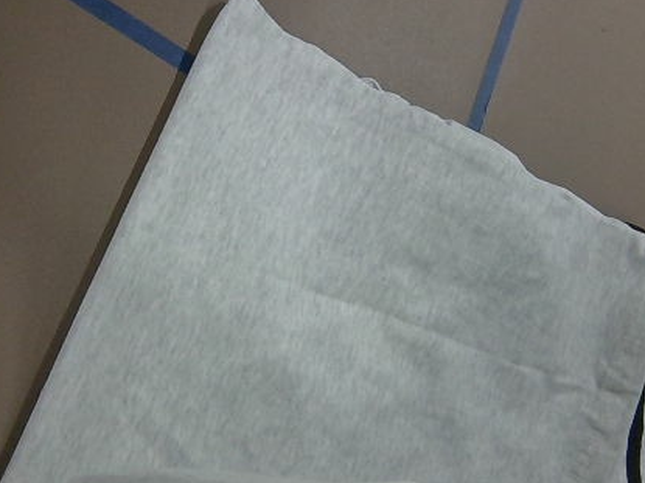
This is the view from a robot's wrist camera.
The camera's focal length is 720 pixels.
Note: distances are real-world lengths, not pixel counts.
How far off is the spot at pixel (14, 359) from the spot at pixel (411, 359)?
19.4 cm.
how far the spot at pixel (171, 257) from the spot at pixel (269, 170)
6.5 cm.
Which is nearest the camera out of the spot at pixel (14, 359) and the spot at pixel (493, 440)?
The spot at pixel (14, 359).
